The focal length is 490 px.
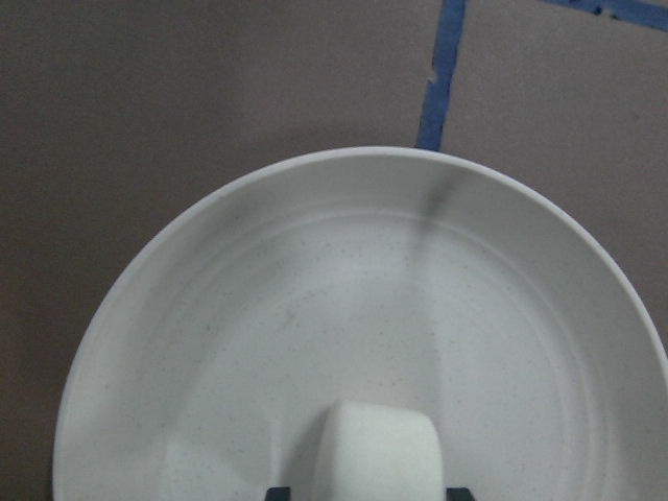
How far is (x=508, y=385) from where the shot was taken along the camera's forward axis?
17.8 centimetres

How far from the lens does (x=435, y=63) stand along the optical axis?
18.7 centimetres

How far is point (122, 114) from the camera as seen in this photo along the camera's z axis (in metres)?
0.177

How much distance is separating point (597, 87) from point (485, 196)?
0.075 meters

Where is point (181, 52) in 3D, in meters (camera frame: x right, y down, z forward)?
(-0.057, -0.075, 0.180)

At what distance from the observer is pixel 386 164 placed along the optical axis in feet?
0.517

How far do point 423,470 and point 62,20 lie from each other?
0.197 meters

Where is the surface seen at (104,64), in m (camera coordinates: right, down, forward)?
(-0.084, -0.069, 0.178)

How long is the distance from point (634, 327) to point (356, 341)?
3.68 inches

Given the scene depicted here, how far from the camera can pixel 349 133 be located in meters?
0.183

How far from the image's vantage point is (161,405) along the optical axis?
0.538 feet

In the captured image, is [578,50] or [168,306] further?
[578,50]

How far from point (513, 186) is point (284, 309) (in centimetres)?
8.8

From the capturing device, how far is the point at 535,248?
169 millimetres

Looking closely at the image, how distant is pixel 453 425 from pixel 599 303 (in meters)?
0.067

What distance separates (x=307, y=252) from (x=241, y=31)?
0.286 ft

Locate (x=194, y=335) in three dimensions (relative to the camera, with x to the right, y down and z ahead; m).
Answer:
(-0.048, 0.028, 0.167)

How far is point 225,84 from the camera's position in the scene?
18.1 centimetres

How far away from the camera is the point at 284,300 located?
0.568 feet

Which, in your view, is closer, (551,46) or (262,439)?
(262,439)

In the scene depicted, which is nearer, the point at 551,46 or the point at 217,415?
the point at 217,415
